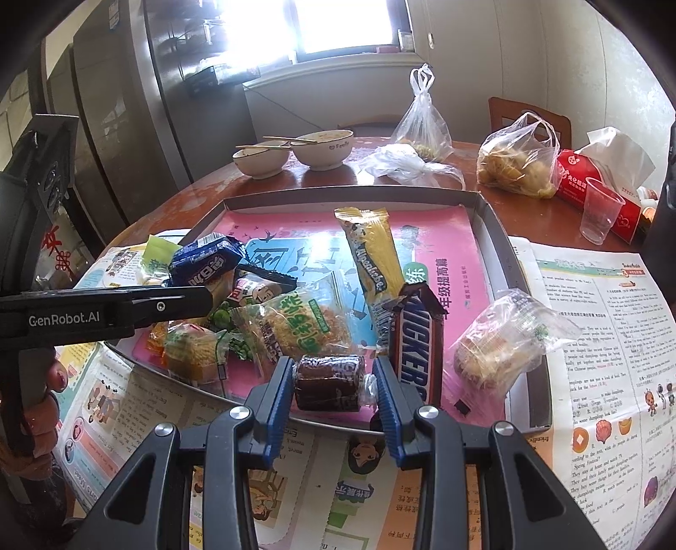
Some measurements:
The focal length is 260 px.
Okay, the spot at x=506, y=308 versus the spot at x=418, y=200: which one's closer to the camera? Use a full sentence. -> In the comparison between the spot at x=506, y=308 and the spot at x=418, y=200, the closer to the camera is the spot at x=506, y=308.
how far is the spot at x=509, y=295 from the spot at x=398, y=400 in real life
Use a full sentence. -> The straight-line distance between the spot at x=398, y=400 and the spot at x=509, y=295 is 8.3 centimetres.
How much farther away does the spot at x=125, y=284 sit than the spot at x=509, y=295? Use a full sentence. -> Relative to the camera, the spot at x=125, y=284 is deeper than the spot at x=509, y=295 by 16.2 centimetres.
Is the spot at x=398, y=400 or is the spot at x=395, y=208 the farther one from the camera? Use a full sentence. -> When the spot at x=398, y=400 and the spot at x=395, y=208 are compared by camera distance, the farther is the spot at x=395, y=208.
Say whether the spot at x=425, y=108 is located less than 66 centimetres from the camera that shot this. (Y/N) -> Y
